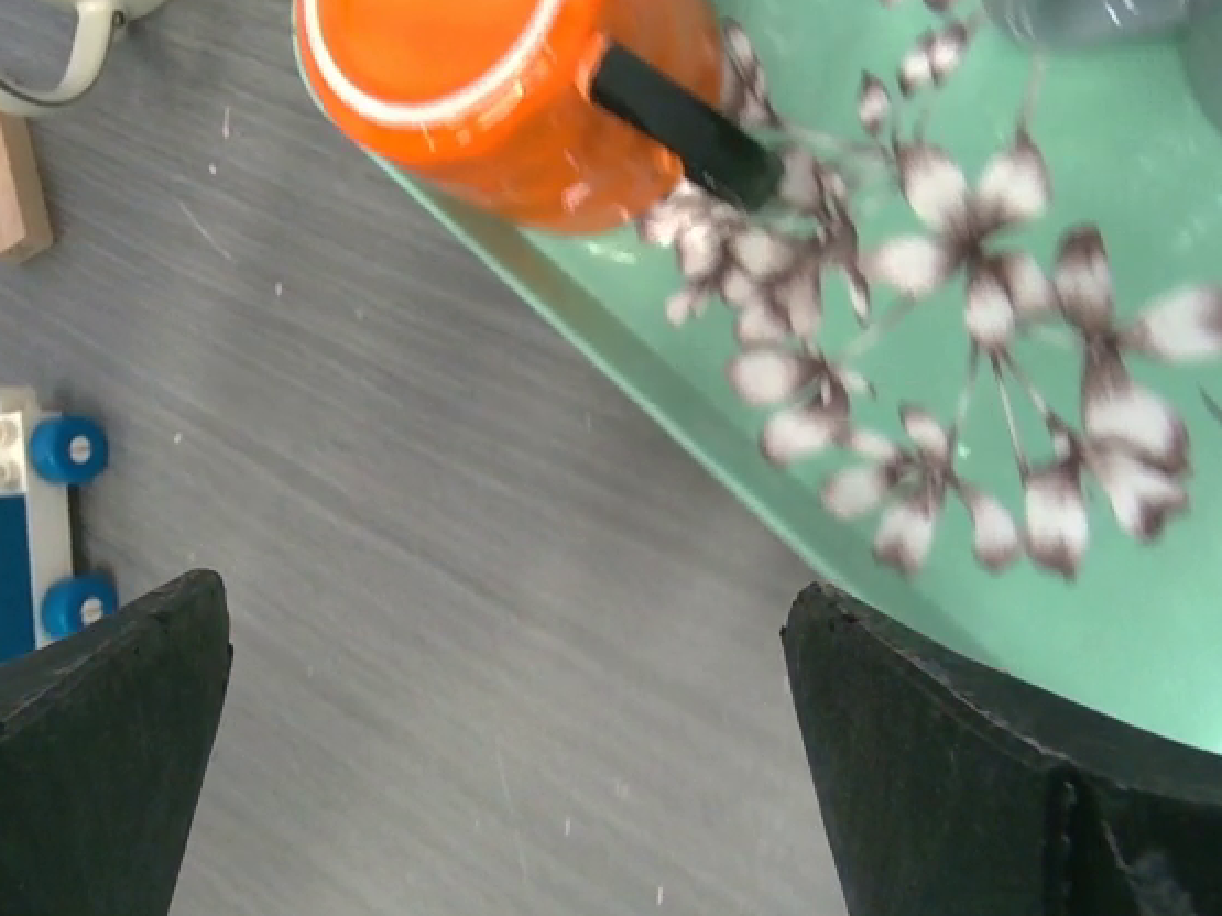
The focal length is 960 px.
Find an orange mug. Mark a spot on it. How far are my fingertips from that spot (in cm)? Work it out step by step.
Where the fingertips would meet: at (504, 600), depth ~ 14.9 cm
Orange mug: at (511, 64), depth ~ 20.3 cm
Forward = object depth - fingertip depth = 20.3 - 14.9 = 5.4 cm
Right of the fingertips ~ 0.1 cm
Down from the fingertips ~ -10.8 cm
Total distance = sqrt(forward**2 + right**2 + down**2) = sqrt(5.4**2 + 0.1**2 + (-10.8)**2) = 12.1 cm
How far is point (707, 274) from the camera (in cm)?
27.3
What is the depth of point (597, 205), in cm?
26.4
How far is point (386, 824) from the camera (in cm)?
33.3
